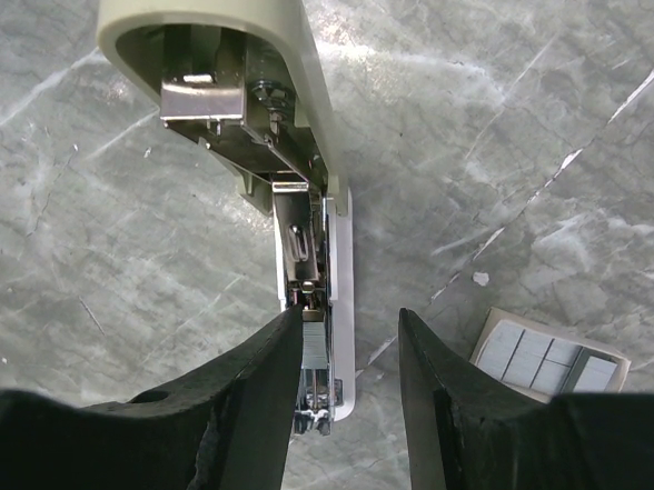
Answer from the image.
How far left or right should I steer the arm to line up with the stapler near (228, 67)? Should be 1.5 centimetres left.
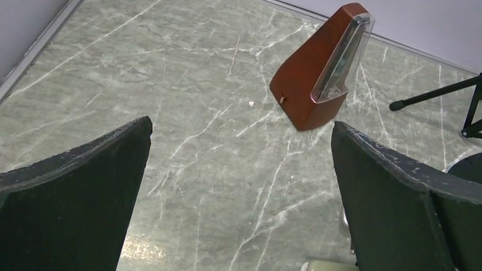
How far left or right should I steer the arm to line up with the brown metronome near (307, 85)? Should be 8.5 centimetres right.
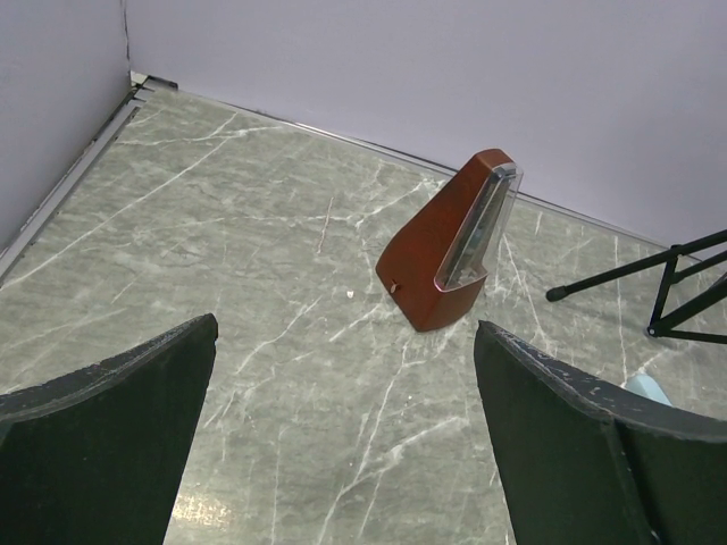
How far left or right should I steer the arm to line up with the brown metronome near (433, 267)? Should be 7.8 centimetres right.
